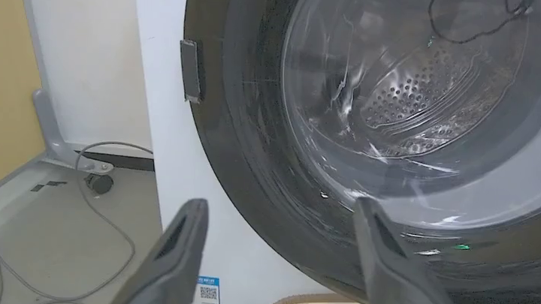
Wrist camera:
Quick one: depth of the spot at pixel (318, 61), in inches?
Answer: Roughly 16.8 inches from the viewpoint.
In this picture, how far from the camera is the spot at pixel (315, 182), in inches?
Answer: Depth: 17.8 inches.
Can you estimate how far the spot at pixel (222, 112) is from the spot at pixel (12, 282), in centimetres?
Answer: 64.6 centimetres
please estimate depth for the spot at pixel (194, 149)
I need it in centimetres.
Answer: Its depth is about 46.3 centimetres.
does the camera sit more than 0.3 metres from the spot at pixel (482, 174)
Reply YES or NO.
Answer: YES
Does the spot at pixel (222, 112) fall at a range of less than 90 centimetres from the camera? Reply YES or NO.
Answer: YES
